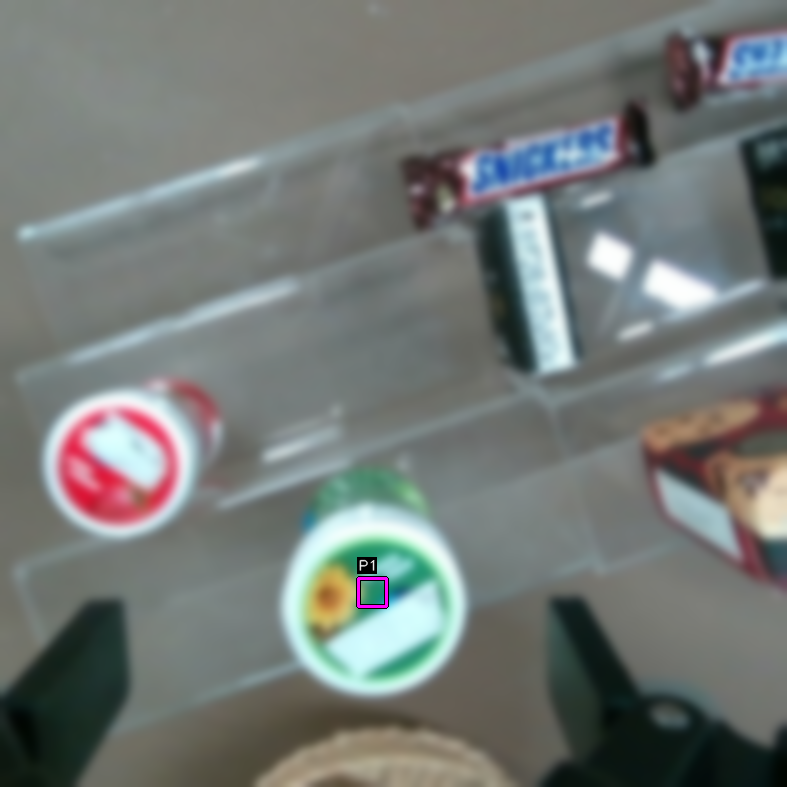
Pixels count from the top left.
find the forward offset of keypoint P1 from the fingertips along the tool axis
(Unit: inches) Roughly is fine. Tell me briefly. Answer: 2 in forward.
